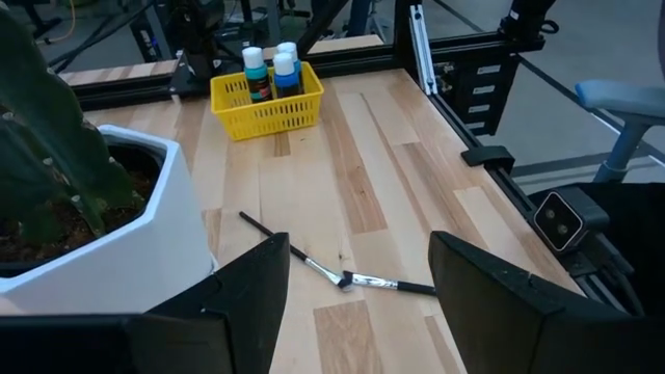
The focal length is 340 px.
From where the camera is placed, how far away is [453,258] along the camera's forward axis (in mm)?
90

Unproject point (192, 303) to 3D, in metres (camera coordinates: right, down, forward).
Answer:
(-0.026, 0.021, 0.061)

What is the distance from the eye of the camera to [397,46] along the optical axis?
2.015ft

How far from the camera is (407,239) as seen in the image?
342mm

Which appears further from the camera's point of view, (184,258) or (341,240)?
(341,240)

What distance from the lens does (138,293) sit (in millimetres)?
221

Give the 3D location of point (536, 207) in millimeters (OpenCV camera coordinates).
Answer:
(218, 18, 360)

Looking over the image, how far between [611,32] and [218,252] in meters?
3.880

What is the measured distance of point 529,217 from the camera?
0.350 metres

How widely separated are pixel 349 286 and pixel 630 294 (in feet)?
0.738

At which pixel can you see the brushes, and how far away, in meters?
(343, 275), 0.314 meters

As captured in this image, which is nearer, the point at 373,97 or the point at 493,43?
the point at 373,97

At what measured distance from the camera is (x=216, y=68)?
22.90 inches

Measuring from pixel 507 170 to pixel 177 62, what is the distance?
2.147 ft

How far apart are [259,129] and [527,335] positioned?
0.455 m

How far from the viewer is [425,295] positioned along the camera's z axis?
296mm

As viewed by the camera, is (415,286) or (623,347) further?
(415,286)

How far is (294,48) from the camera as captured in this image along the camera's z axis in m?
0.464
